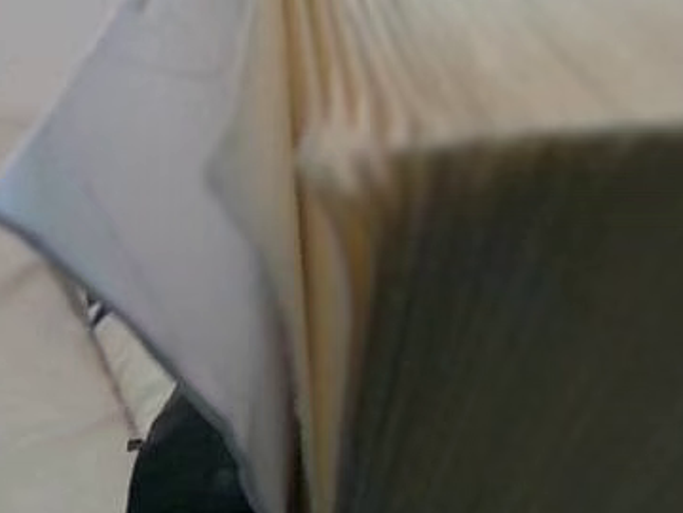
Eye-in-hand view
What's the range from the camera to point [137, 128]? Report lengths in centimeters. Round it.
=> Roughly 7 centimeters.
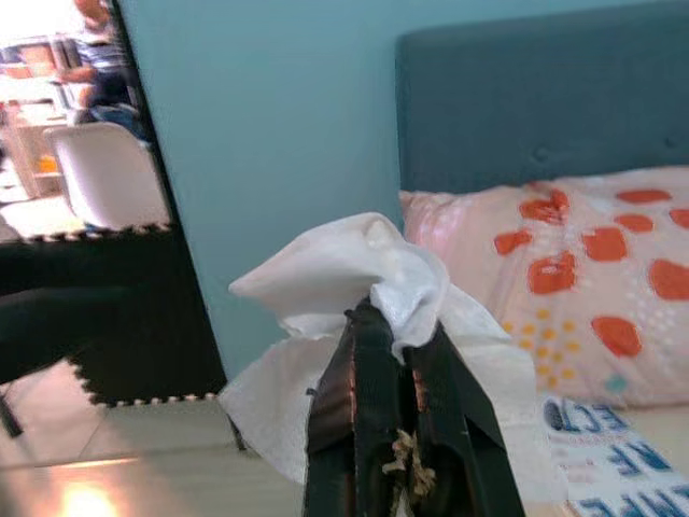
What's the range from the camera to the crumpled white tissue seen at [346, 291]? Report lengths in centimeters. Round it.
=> Roughly 11 centimeters.
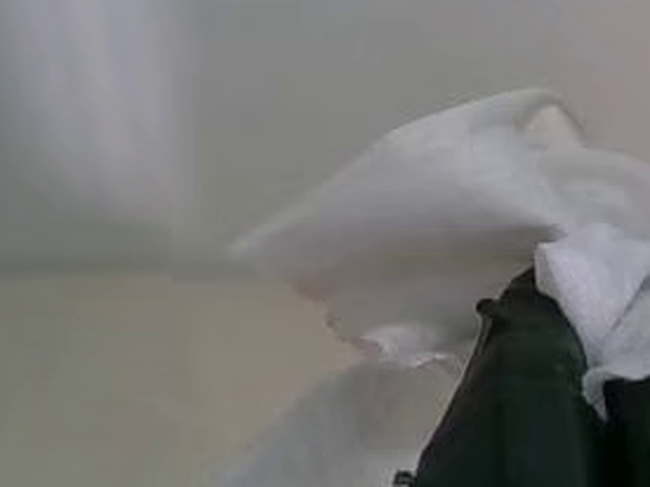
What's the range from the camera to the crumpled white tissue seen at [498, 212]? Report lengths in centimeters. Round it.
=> Roughly 10 centimeters.
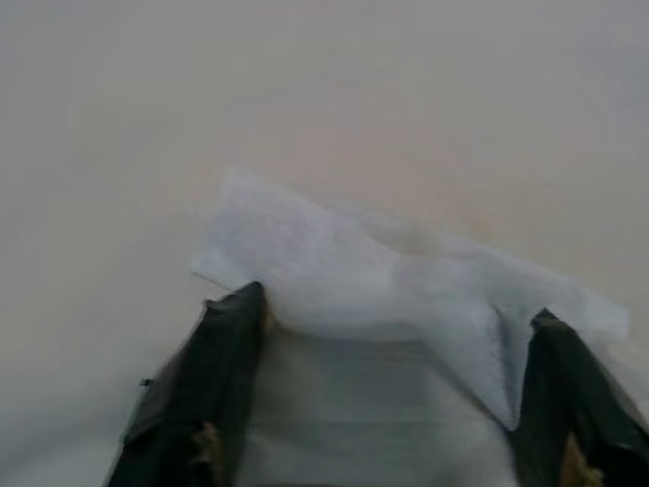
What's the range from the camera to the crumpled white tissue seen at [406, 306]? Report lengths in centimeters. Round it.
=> Roughly 9 centimeters.
